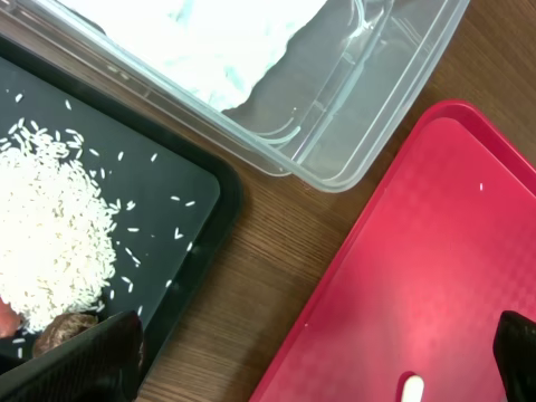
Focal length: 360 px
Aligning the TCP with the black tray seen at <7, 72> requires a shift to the left.
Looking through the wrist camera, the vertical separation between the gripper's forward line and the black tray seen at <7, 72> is 4.8 cm up.
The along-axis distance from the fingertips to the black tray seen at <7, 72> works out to 15.7 cm.
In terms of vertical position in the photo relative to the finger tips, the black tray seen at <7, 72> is further up.
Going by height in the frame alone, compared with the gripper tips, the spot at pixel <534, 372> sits lower.
